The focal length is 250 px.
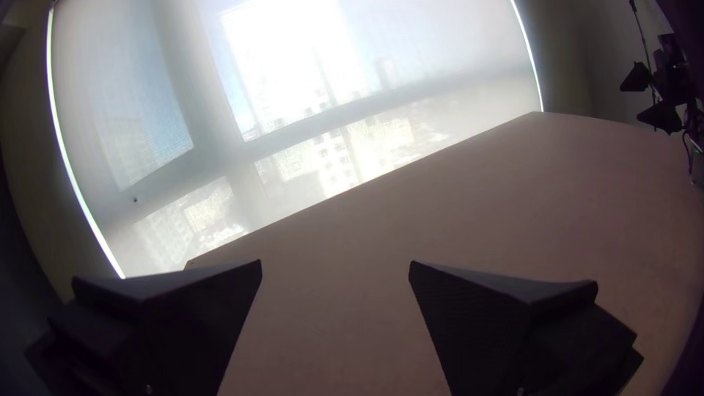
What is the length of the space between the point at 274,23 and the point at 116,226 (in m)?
0.740

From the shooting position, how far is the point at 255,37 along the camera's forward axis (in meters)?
0.520

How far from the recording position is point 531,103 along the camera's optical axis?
0.828 metres

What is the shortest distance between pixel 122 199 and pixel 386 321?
75.6cm

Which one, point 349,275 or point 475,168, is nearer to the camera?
point 349,275

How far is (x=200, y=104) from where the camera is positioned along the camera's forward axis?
0.541 metres

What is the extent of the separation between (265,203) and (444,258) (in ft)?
1.713

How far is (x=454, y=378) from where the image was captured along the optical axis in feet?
0.217

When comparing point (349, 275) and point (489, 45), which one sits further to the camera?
point (489, 45)

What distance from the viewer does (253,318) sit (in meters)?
0.259

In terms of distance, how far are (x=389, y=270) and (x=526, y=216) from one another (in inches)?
7.30

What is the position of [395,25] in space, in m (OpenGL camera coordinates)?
(0.180, 0.523, -0.596)

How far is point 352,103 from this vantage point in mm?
647

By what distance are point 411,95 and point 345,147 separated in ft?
0.857

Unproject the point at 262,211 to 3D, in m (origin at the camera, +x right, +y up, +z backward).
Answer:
(-0.194, -0.024, -0.671)

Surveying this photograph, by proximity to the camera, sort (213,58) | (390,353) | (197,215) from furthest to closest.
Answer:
1. (197,215)
2. (213,58)
3. (390,353)

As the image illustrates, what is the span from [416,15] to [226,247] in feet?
2.715

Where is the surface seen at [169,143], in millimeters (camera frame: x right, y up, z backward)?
(-430, 156, -548)

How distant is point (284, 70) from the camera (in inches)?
22.50

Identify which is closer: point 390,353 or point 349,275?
point 390,353

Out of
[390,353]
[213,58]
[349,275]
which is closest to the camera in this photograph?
[390,353]

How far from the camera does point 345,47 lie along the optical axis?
1.933ft

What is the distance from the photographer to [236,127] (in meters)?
0.589
